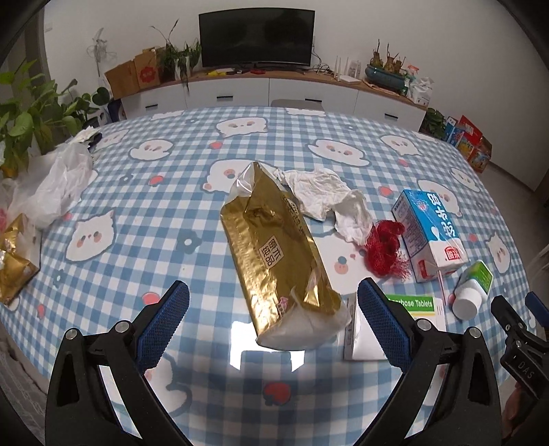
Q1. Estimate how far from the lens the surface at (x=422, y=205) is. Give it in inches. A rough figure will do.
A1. 8 inches

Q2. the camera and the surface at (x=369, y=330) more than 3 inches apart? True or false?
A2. true

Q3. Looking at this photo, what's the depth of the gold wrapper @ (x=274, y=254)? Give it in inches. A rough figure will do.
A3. 7 inches

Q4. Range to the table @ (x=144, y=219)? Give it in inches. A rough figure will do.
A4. 9 inches

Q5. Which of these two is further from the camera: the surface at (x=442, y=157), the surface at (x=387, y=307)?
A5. the surface at (x=442, y=157)

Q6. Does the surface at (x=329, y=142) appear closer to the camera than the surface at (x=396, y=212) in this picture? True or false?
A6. false

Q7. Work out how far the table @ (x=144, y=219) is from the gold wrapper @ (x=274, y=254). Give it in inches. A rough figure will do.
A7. 7 inches

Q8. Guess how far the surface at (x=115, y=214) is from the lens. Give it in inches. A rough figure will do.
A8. 9 inches

